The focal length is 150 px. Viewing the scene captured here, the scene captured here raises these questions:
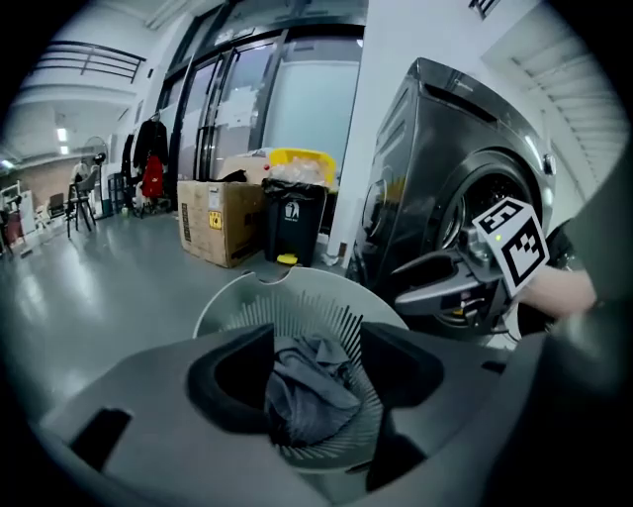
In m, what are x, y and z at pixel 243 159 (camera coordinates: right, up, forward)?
(-0.569, 0.718, 0.987)

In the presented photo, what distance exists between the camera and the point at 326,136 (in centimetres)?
121.9

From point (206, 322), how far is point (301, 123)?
5.681 feet

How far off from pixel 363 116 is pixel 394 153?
88.5cm

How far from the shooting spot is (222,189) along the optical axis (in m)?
0.629

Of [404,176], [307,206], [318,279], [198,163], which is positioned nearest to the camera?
[404,176]

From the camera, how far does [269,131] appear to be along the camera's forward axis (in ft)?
4.222

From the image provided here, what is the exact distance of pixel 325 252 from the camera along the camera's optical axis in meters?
1.282

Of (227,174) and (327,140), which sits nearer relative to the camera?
(227,174)

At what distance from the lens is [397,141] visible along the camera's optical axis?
0.959 feet

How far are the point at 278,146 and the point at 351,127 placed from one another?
0.829 m

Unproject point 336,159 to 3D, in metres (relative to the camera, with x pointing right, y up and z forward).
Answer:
(0.191, 0.880, 1.287)

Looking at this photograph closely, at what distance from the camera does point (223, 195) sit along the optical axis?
641 millimetres

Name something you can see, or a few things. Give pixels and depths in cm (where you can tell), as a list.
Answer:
- black bin (293,215): 84.7 cm
- grey garment (312,395)

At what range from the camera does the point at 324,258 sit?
44.10 inches

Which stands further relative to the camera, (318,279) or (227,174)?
(227,174)

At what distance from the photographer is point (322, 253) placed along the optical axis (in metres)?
1.260

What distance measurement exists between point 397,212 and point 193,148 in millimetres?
2549
